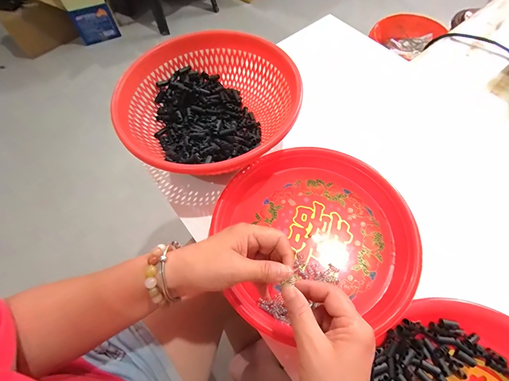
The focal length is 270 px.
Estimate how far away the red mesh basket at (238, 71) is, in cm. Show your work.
Edges: (110, 102), (301, 102)
Real span ≈ 29.1 cm
Span in the image = 301 − 110 = 191 px
Distance from the camera = focal length × real span / span in the image = 270 × 29.1 / 191 = 41.1 cm
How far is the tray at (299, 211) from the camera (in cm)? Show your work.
Edges: (209, 235), (419, 235)
Real span ≈ 27.7 cm
Span in the image = 419 − 209 = 210 px
Distance from the camera = focal length × real span / span in the image = 270 × 27.7 / 210 = 35.6 cm
